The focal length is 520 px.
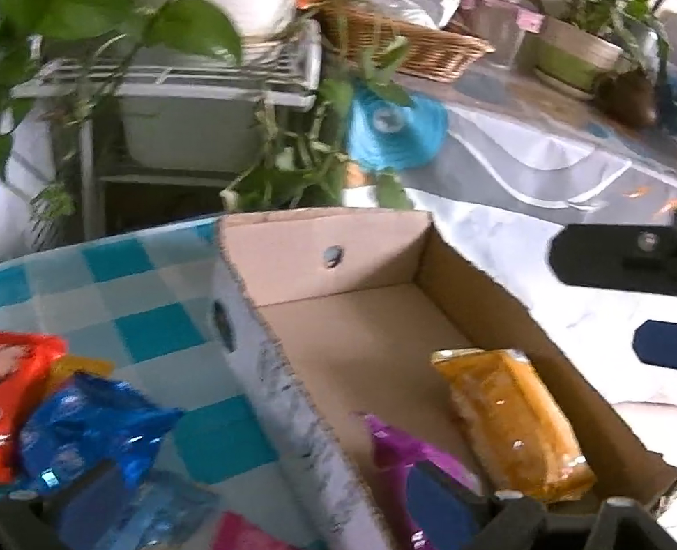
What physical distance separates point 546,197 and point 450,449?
0.34 m

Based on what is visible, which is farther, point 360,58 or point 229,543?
point 360,58

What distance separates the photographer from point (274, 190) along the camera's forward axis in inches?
16.48

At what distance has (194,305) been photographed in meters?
0.39

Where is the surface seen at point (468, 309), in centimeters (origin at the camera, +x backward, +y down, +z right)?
(-40.4, 2.6, 10.3)

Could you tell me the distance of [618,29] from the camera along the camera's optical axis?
1.839ft

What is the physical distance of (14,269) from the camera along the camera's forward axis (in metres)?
0.39

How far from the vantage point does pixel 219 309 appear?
33.6 cm

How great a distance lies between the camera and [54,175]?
60.0cm

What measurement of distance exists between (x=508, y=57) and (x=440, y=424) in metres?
0.58

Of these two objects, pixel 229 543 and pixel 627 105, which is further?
pixel 627 105

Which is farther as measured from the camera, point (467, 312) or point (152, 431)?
point (467, 312)

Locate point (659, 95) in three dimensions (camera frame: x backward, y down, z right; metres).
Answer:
(-0.685, -0.302, 0.519)

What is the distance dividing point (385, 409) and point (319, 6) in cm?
40.0

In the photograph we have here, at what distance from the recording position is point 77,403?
0.723 ft

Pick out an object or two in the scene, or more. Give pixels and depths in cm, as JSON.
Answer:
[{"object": "dark blue packet", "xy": [93, 426], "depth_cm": 21.1}, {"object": "purple packet", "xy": [394, 455], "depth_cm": 22.8}, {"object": "yellow packet", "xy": [510, 426], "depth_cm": 29.2}, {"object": "light blue packet", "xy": [148, 523], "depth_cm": 22.1}, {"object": "open cardboard box", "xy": [294, 392], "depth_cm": 25.0}]

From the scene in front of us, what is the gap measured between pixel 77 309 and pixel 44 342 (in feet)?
0.35

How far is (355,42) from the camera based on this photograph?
0.50 meters
